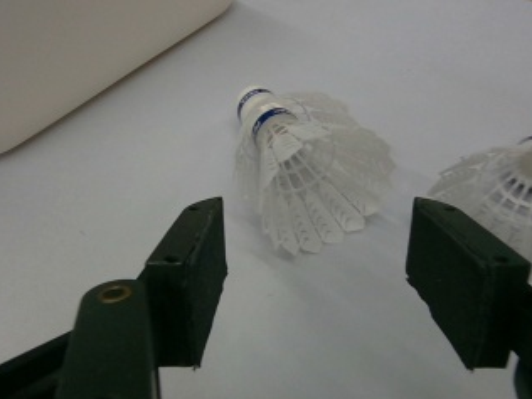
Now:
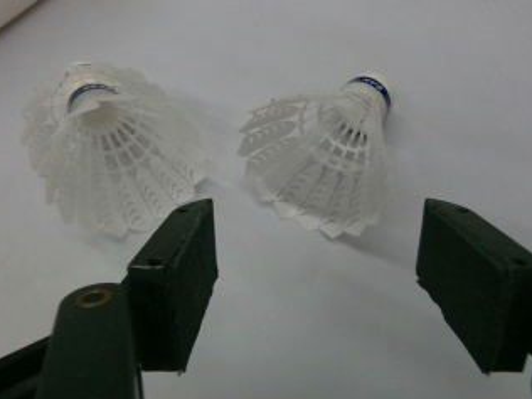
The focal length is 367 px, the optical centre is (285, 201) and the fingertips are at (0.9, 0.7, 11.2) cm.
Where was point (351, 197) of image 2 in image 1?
[527, 252]
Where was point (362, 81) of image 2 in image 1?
out of view
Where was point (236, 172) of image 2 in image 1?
[403, 210]
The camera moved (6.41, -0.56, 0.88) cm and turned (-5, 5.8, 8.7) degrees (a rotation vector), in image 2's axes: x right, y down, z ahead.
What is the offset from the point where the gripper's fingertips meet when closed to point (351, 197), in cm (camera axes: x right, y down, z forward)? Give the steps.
Match in image 1: (527, 252)
Lens distortion: small
Without the rotation = (527, 252) rotated by (5, -5.8, -8.7) degrees = (478, 186)
Parallax in x = 478 - 351 = 127 px
Pixels from centre = 478 - 285 = 193 px
Depth = (focal length * move right - pixels from centre * move ahead) / parallax = (367 * 6.41 - 193 * 0.88) / 127 = (2352.47 - 169.84) / 127 = 2182.63 / 127 = 17.2 cm
Right of the camera = (x - centre x) * depth / focal length = (351 - 285) * 17.2 / 367 = 3.1 cm
Down from the camera = (y - centre y) * depth / focal length = (197 - 201) * 17.2 / 367 = -0.2 cm
From the fingertips = (right, down, depth) - fingertips = (3.1, -0.2, 17.2) - (0.9, 0.7, 11.2) = (2.2, -0.9, 6.0) cm
Would the fingertips close on that exact spot? no
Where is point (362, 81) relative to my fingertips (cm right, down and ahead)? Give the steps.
Match in image 1: out of view, so can't triangulate
Depth by eye ~ 16.7 cm
Right of the camera = (x - centre x) * depth / focal length = (362 - 285) * 16.7 / 367 = 3.5 cm
Down from the camera = (y - centre y) * depth / focal length = (81 - 201) * 16.7 / 367 = -5.5 cm
From the fingertips = (right, down, depth) - fingertips = (3.5, -5.5, 16.7) - (0.9, 0.7, 11.2) = (2.6, -6.2, 5.5) cm
Would the fingertips close on that exact spot? no
